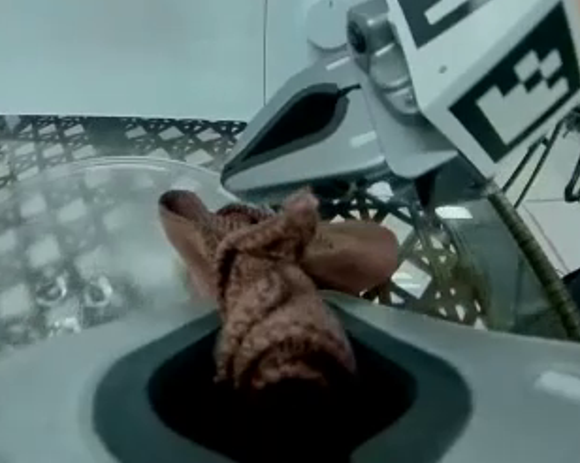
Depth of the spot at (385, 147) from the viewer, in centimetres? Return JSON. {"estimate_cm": 11.7}
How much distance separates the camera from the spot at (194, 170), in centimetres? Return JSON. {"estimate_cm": 21.2}
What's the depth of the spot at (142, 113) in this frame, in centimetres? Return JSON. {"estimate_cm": 23.1}
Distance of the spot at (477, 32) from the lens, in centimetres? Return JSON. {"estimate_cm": 6.7}
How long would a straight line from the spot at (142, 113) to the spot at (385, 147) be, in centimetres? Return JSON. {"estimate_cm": 22.6}
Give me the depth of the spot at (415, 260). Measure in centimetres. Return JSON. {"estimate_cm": 18.6}
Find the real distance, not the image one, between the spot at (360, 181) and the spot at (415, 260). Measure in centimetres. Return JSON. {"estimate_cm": 8.2}
